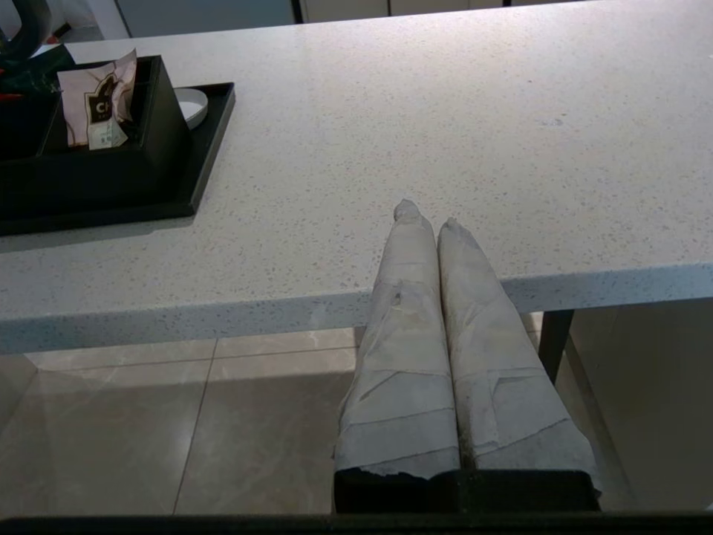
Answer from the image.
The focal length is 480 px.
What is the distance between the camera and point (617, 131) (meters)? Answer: 0.436 meters.
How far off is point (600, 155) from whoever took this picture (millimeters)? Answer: 413 millimeters.
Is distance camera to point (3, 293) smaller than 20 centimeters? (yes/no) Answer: No.
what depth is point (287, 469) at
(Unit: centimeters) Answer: 121.2 centimeters.
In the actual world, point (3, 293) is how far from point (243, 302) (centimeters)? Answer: 17.9 centimeters.
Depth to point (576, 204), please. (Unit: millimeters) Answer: 371 millimeters.
